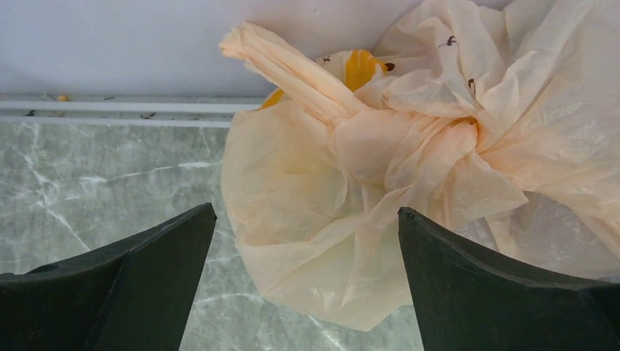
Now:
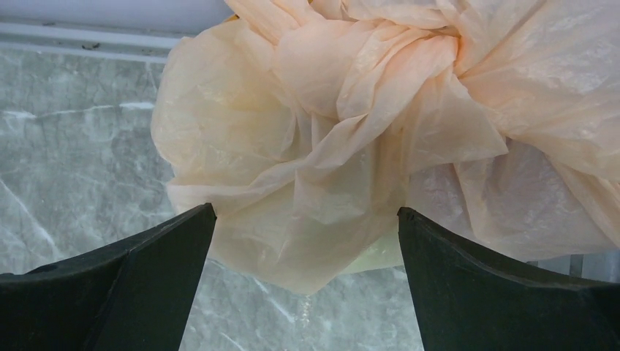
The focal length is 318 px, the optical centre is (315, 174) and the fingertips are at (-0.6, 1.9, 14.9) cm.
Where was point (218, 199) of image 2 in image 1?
[285, 255]
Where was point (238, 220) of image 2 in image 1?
[303, 271]
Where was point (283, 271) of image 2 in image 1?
[343, 312]
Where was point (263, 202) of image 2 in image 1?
[324, 255]
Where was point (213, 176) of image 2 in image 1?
[278, 234]
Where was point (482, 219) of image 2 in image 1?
[512, 252]
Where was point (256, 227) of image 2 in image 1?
[319, 277]
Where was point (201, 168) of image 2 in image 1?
[267, 226]
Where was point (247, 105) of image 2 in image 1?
[302, 170]
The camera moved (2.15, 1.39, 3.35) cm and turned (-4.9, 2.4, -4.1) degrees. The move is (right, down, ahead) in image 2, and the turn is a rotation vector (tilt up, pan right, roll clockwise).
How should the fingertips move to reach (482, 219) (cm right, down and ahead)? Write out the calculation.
Same point in image 1: (512, 252)
Lens distortion: small
With the camera's turn undone = (512, 252) rotated by (4.9, -2.4, 4.1) degrees = (486, 235)
Shift in y = 235 − 219 = 16 px
Pixels from centre = 235 − 174 = 61 px
Depth = (focal length × move down − pixels from centre × move ahead) ÷ shift = (318 × 1.39 − 61 × 3.35) ÷ 16 = (442.02 − 204.35) ÷ 16 = 237.67 ÷ 16 = 14.9 cm
Right of the camera = (x − centre x) × depth ÷ focal length = (482 − 315) × 14.9 ÷ 318 = 7.8 cm
Down from the camera = (y − centre y) × depth ÷ focal length = (219 − 174) × 14.9 ÷ 318 = 2.1 cm
From the fingertips = (right, down, depth) − fingertips = (7.8, 2.1, 14.9) − (-0.6, 1.9, 14.9) = (8.4, 0.2, 0.0) cm
If I closed now, would that point be between the fingertips? no
